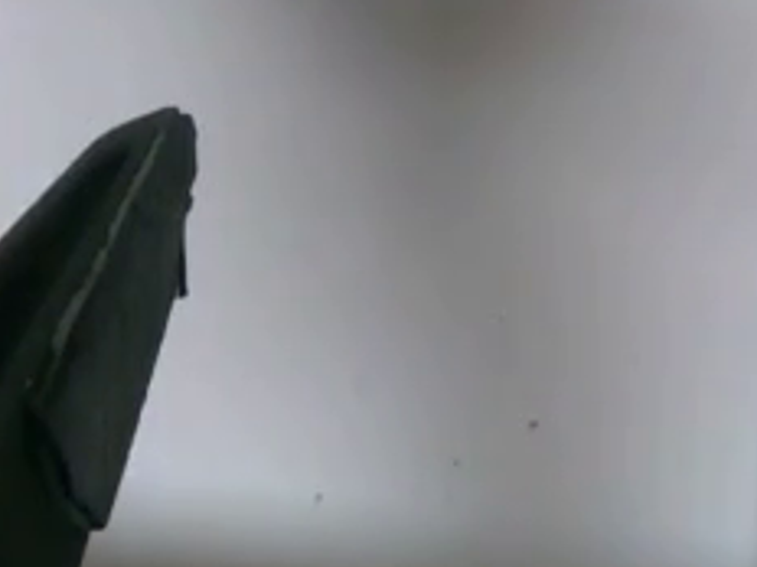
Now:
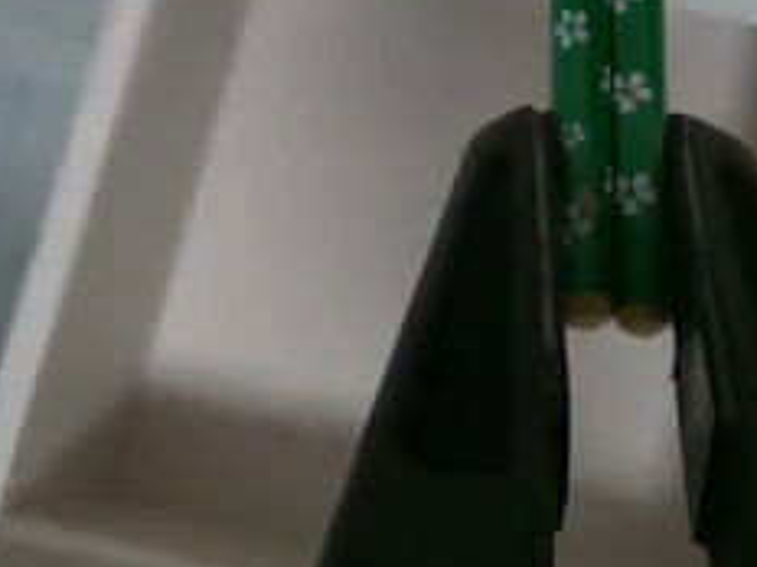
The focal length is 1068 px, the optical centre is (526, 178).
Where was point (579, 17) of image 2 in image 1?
moved
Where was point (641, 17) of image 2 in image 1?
moved
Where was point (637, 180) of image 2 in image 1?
moved
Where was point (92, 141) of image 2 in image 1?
out of view
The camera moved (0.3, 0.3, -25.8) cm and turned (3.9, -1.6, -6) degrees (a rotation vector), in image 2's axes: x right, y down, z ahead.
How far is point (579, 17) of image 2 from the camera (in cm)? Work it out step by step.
Same point in image 1: it moved, so can't triangulate
Depth by eye ≈ 13.4 cm
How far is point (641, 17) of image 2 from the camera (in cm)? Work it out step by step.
Same point in image 1: it moved, so can't triangulate
Depth by eye ≈ 13.4 cm
